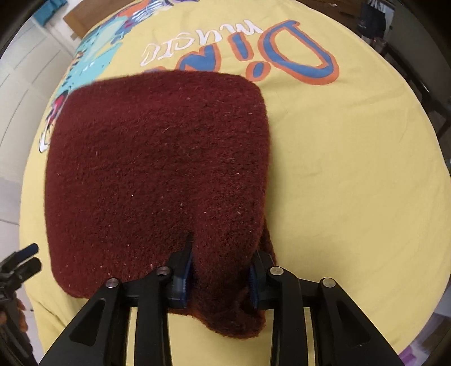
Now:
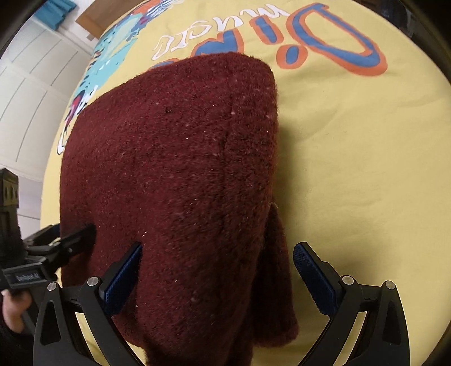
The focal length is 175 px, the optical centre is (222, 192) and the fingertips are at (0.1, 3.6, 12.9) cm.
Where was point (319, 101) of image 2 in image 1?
[277, 106]
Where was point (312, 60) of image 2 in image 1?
[273, 74]
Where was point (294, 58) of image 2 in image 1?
[259, 72]
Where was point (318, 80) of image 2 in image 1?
[276, 90]
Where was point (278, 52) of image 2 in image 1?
[247, 67]
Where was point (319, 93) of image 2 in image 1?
[277, 100]
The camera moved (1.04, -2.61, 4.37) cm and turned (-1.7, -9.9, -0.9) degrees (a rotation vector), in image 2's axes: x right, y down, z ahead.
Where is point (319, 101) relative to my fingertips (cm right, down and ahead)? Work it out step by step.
Match in image 1: (277, 106)
Lens distortion: too large to triangulate
Depth by eye ≈ 11.4 cm
Right of the camera ≈ 8.2 cm
Down from the camera ≈ -7.7 cm
From the fingertips = (right, down, depth) − fingertips = (8.2, -7.7, 11.4) − (0.1, 3.6, 12.9) = (8.1, -11.3, -1.5) cm
Between the fingers? no
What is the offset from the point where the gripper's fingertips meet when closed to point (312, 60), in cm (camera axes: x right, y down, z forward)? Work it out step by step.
Match in image 1: (273, 74)
Lens distortion: too large to triangulate
Depth by eye ≈ 11.4 cm
Right of the camera ≈ 8.7 cm
Down from the camera ≈ -12.7 cm
From the fingertips = (right, down, depth) − fingertips = (8.7, -12.7, 11.4) − (0.1, 3.6, 12.9) = (8.6, -16.3, -1.5) cm
Between the fingers? no
